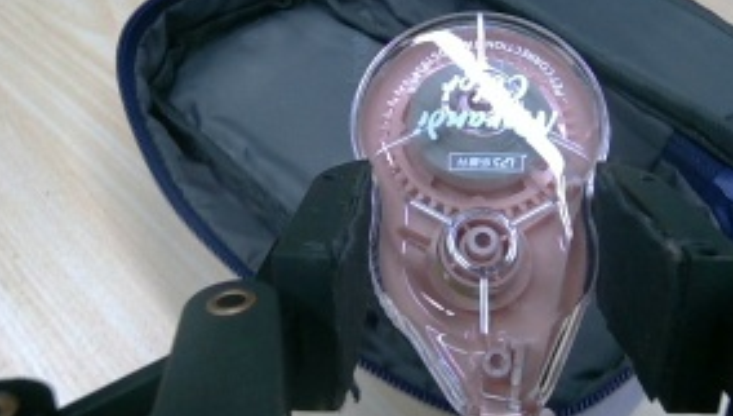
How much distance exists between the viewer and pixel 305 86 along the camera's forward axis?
0.769ft

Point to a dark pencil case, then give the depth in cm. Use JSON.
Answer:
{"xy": [274, 91], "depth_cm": 23.2}

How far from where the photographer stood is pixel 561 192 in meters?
0.089

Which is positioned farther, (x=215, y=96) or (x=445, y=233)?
(x=215, y=96)

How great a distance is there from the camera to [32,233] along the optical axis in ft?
0.735

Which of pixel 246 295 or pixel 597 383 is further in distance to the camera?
pixel 597 383

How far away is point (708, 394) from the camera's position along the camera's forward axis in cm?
6.7

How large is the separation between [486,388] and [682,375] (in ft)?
0.092

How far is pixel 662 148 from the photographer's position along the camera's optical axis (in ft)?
0.599

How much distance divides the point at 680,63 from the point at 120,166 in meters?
0.222

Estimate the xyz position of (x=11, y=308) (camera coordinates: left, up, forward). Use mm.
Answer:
(122, -34, 211)

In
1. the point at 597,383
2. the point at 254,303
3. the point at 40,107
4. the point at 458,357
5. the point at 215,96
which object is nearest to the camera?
the point at 254,303

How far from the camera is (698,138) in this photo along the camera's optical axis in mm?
173

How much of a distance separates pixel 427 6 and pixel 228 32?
8.7 cm

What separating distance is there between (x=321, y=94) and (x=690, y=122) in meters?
0.140

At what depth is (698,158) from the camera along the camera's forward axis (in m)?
0.176

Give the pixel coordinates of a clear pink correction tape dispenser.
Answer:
(481, 208)

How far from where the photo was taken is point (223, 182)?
0.207 metres

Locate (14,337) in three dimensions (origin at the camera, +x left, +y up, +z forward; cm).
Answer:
(11.8, -4.3, 20.7)
